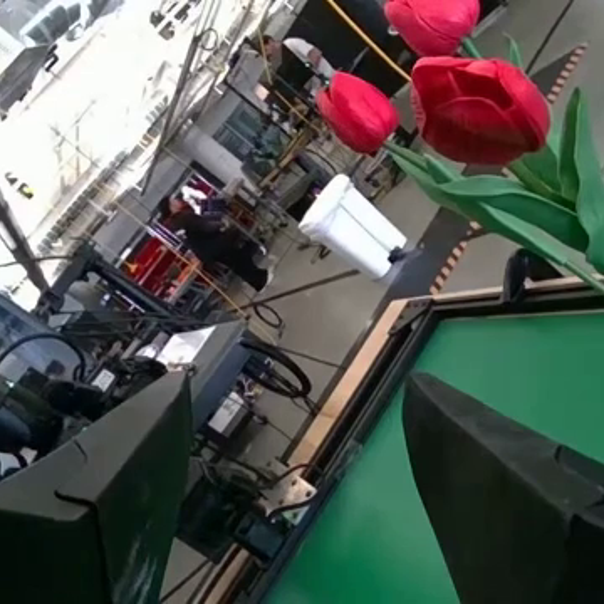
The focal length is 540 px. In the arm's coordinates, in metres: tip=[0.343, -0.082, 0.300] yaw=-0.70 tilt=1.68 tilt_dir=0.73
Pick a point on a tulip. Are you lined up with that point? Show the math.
Tulip: at (354, 108)
Going straight down, the gripper lands: right of the picture
Offset right in the picture: about 0.097 m (measured parallel to the ground, though from here the point appears left of the landing spot)
Offset up in the picture: about 0.194 m
Picture right, in the arm's axes = (cos(yaw), sin(yaw)) = (cos(-0.70), sin(-0.70)) = (0.765, -0.644)
Picture up, in the arm's axes = (-sin(yaw), cos(yaw)) = (0.644, 0.765)
Move = offset right * picture right + offset up * picture up = 0.097 * (0.765, -0.644) + 0.194 * (0.644, 0.765) = (0.199, 0.086) m
Target = tip + move = (0.343, -0.082) + (0.199, 0.086) = (0.542, 0.004) m
Distance to move = sqrt(0.199^2 + 0.086^2) = 0.217 m
Lined up (within 0.02 m)? 0.217 >= 0.02, so no
